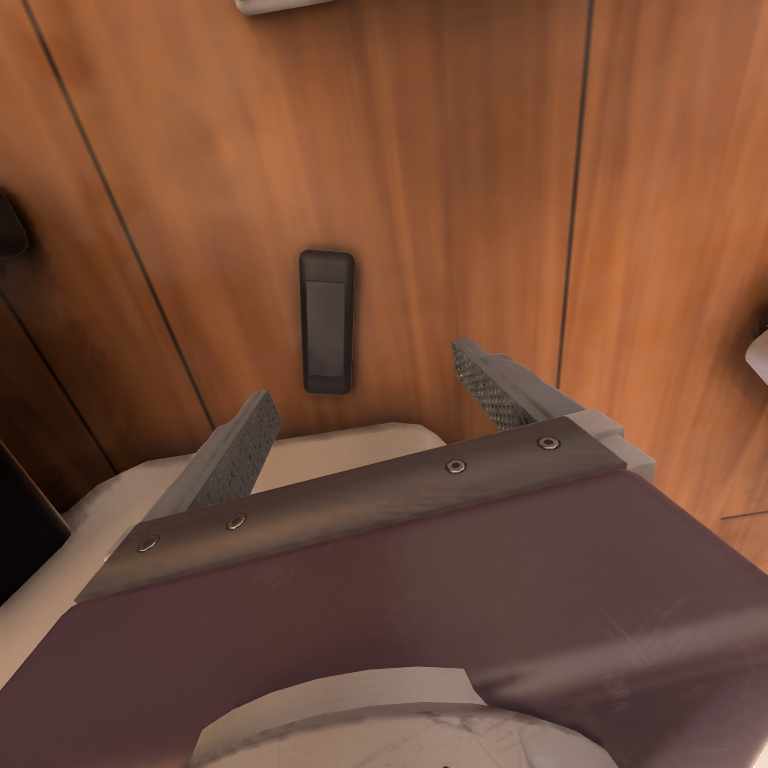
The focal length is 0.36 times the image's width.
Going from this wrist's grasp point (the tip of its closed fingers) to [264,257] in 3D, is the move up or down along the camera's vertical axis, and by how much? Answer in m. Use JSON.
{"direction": "up", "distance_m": 0.114}

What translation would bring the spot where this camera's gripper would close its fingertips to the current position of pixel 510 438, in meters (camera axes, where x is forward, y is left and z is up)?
(-0.114, -0.041, -0.013)

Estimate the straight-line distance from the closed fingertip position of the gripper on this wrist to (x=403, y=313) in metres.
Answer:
0.142

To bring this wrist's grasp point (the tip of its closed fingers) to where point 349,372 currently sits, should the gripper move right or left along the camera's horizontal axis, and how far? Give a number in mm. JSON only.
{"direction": "left", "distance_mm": 23}

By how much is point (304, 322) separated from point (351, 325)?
44mm

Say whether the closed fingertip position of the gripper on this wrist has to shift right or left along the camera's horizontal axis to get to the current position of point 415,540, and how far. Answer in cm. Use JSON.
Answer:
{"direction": "right", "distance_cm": 1.7}

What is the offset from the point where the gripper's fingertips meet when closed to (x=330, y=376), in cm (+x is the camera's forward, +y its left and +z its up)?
(12.3, 4.2, 0.7)

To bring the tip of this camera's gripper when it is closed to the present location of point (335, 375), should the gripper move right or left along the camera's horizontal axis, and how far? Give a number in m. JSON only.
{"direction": "left", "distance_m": 0.036}

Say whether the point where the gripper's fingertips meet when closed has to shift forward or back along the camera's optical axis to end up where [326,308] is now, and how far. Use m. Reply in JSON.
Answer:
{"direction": "forward", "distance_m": 0.093}

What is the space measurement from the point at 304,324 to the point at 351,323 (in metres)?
0.044

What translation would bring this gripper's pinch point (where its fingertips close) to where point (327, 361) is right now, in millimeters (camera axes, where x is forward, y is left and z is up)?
(113, 43, 21)

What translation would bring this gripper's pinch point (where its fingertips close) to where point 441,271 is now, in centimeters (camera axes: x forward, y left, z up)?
(10.6, -6.6, 10.6)

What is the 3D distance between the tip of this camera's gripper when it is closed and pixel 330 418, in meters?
0.174

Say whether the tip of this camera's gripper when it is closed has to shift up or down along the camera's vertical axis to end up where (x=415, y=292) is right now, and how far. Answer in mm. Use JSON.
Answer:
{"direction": "up", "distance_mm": 88}

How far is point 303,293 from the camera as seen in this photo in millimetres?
276

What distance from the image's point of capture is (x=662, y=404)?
0.364m

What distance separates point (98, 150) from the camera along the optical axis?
241 mm

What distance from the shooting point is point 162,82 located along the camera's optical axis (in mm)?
227

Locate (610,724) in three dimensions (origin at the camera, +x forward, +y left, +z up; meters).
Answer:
(0.035, -0.026, -0.039)

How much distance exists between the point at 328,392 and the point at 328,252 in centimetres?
13.3
